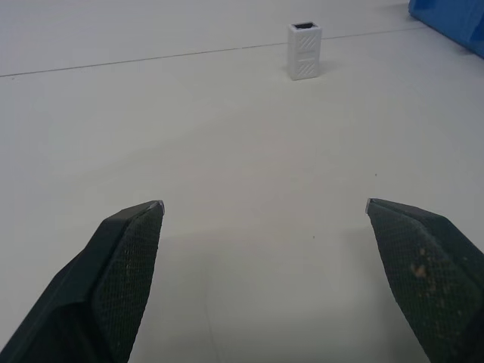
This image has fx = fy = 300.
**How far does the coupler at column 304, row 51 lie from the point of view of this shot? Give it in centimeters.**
21.0 centimeters

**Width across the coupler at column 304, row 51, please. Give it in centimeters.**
2.4 centimeters

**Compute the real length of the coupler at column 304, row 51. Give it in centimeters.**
3.8 centimeters

